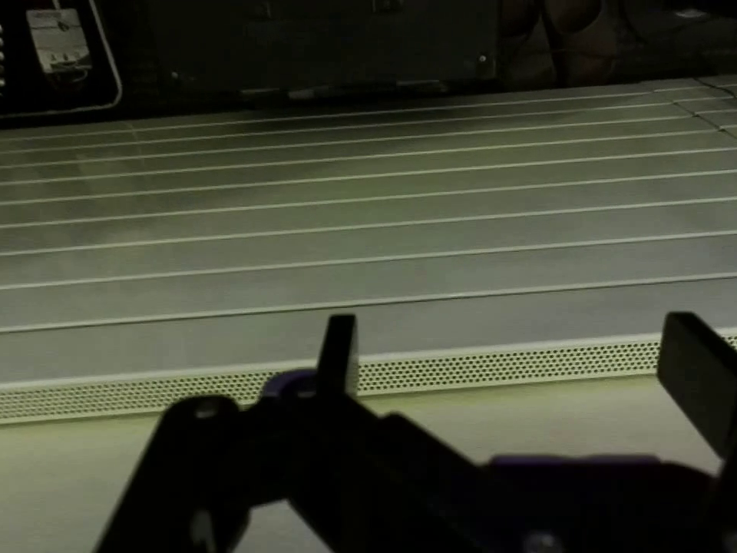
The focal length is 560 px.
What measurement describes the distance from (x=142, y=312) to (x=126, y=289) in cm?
5.1

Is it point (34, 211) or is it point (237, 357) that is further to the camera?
point (34, 211)

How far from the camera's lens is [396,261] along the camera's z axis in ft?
1.795

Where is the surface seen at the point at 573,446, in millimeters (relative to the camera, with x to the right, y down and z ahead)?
(145, 121, 391)

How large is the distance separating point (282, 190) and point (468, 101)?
47.3 centimetres

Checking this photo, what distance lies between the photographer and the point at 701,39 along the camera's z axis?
1045 millimetres

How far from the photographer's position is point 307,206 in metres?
0.674

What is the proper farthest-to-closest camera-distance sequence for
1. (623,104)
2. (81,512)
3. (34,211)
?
(623,104) → (34,211) → (81,512)

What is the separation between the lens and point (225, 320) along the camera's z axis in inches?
19.00

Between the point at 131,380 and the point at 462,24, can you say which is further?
the point at 462,24

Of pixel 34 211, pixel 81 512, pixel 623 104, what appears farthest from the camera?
pixel 623 104

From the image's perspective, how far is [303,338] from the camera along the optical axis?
453 millimetres

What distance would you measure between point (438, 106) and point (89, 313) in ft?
2.341

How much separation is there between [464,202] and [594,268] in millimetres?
194

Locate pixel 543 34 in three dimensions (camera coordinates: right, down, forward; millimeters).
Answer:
(328, -452, 1033)

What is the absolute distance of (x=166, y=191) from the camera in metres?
0.757

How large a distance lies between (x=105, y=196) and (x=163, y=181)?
0.074 m

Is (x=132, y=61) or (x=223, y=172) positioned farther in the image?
(x=132, y=61)

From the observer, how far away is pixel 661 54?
1.058m

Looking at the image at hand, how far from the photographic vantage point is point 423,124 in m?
0.929

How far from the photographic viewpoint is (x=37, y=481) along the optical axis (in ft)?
1.394

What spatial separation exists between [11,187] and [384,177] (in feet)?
1.712

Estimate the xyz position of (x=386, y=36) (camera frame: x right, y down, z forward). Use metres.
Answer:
(0.025, -0.321, 0.754)
